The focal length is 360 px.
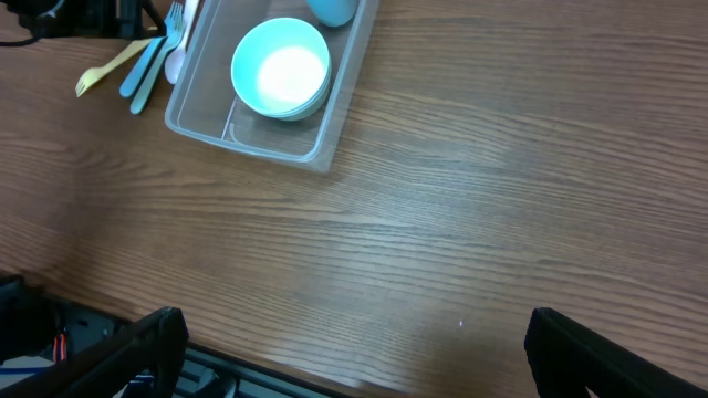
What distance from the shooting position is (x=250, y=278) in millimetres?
449

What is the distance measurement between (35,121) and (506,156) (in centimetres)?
69.4

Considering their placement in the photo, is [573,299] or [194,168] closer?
[573,299]

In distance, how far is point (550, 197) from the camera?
40.3 cm

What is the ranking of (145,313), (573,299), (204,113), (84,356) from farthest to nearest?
(145,313)
(204,113)
(573,299)
(84,356)

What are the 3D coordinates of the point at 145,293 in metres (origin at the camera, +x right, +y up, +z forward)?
(-0.271, -0.127, 0.471)

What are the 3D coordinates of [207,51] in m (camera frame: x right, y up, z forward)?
(-0.168, 0.171, 0.417)

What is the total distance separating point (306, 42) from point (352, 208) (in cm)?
21.6

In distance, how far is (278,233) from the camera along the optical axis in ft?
1.485

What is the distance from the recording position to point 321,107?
0.473m

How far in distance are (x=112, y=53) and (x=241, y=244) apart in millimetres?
380

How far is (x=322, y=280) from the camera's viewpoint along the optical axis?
432 millimetres

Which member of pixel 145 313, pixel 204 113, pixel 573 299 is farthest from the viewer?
pixel 145 313

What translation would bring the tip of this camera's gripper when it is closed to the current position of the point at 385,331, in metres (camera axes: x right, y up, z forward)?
(0.040, -0.118, 0.314)

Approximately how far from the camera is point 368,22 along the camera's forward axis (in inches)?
18.17

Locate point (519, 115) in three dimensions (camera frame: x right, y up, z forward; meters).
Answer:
(0.201, 0.098, 0.426)

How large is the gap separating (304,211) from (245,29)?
0.259 meters

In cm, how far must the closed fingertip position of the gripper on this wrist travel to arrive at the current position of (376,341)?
34.0

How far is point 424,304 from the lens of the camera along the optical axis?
40.7 cm

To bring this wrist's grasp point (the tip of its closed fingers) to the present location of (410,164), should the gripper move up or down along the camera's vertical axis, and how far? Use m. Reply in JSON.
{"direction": "up", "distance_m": 0.076}

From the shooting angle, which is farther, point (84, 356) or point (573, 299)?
point (573, 299)

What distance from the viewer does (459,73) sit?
0.448 meters

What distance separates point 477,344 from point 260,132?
0.371 meters

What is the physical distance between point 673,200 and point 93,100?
77.3 cm

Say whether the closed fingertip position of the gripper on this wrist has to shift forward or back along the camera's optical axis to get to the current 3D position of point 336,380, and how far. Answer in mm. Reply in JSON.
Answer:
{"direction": "forward", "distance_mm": 294}

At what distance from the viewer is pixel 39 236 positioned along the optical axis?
1.700ft

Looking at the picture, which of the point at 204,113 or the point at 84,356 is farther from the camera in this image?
the point at 204,113
